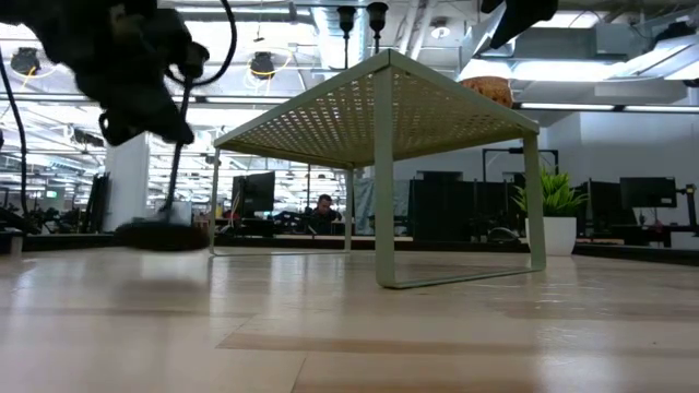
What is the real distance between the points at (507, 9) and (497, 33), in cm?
3.4
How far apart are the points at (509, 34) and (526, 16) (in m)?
0.028
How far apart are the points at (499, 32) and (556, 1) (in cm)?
7.6
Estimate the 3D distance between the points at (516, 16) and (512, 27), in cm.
1.5
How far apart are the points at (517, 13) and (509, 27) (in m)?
0.020
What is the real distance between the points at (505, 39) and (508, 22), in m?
0.024
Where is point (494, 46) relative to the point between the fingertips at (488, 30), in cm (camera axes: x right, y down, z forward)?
2.0, 0.5, 3.3
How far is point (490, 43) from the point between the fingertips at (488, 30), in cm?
3.9
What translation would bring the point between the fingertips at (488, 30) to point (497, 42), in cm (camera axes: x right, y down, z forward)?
2.3, 0.0, 3.2
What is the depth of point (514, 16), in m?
0.446
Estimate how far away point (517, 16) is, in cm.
44.4
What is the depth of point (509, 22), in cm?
44.7
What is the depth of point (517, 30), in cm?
44.1
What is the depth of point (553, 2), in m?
0.439
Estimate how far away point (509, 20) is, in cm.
44.7
